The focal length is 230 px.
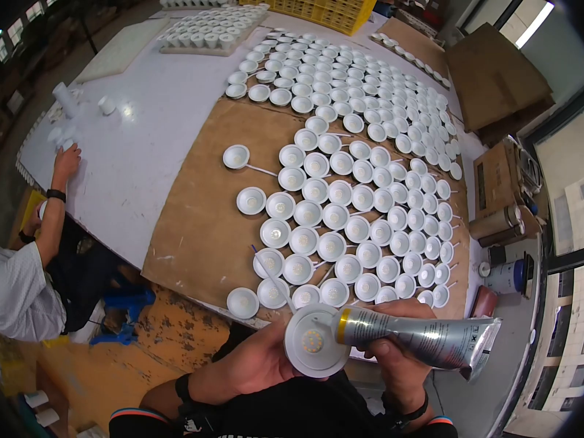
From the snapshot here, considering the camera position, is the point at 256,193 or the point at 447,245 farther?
the point at 447,245

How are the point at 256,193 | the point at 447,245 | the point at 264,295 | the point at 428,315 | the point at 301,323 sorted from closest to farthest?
the point at 428,315, the point at 301,323, the point at 264,295, the point at 256,193, the point at 447,245

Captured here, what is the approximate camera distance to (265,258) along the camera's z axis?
519 millimetres

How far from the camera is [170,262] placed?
0.494 metres

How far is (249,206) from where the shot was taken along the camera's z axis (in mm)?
551

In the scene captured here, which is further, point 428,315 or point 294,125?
point 294,125

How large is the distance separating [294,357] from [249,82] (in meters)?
0.817

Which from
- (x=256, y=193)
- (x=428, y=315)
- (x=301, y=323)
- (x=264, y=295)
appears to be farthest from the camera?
(x=256, y=193)

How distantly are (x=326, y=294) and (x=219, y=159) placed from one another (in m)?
0.456

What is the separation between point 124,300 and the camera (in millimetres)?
869

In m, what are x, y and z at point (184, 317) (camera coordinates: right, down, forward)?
(-0.629, 0.582, 1.121)

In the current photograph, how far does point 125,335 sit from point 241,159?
3.801 ft

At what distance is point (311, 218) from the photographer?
0.562m

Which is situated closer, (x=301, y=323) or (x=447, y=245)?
(x=301, y=323)

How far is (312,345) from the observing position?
19.7 cm

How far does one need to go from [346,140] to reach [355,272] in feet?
1.397

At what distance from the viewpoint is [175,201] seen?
54.4 cm

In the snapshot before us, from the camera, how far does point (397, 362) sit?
13.5cm

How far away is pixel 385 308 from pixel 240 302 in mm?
393

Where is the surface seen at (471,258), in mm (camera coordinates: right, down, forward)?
(709, 155, 665)

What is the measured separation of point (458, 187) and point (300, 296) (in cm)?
78.2

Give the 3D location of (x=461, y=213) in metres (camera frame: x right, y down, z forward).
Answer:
(0.678, -0.024, 0.707)

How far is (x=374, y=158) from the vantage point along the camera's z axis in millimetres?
666
